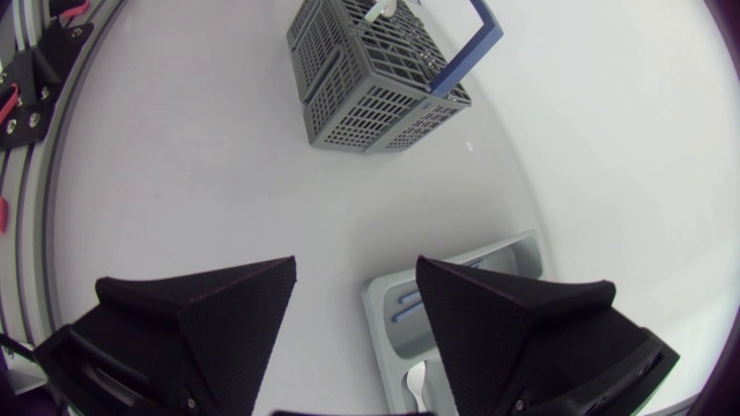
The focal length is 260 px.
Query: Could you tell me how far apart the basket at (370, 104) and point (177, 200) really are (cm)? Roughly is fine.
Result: Approximately 18 cm.
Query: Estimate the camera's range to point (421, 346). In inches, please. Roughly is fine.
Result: 9 in, roughly.
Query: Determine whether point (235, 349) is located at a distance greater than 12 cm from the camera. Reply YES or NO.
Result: NO
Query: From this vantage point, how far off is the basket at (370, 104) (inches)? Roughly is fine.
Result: It's roughly 9 in from the lens.
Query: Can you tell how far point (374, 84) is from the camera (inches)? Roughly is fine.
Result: 8 in, roughly.
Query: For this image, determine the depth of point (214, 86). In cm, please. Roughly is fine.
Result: That's 24 cm.
